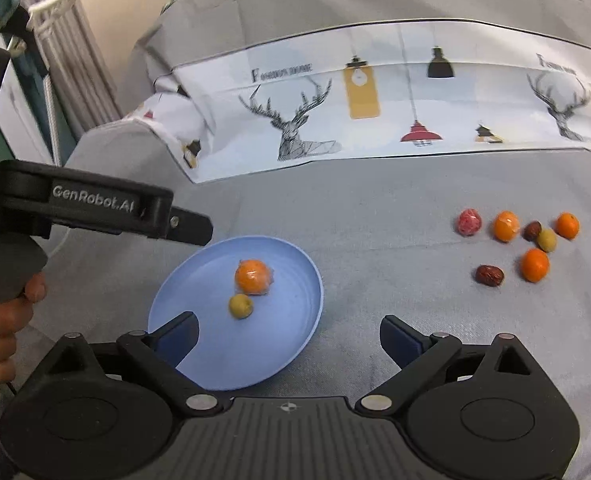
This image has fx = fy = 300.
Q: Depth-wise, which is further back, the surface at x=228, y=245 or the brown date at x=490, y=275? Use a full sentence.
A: Ranking the surface at x=228, y=245 and the brown date at x=490, y=275 by depth, the farther comes out as the surface at x=228, y=245.
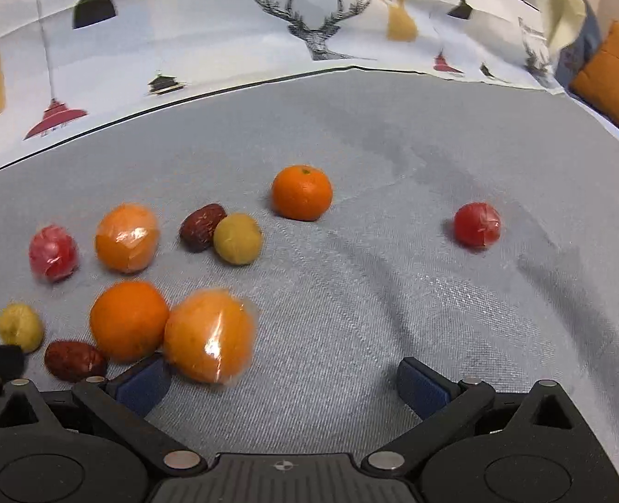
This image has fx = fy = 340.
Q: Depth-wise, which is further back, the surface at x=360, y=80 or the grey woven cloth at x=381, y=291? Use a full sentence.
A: Ranking the surface at x=360, y=80 and the grey woven cloth at x=381, y=291 by depth, the farther comes out as the surface at x=360, y=80.
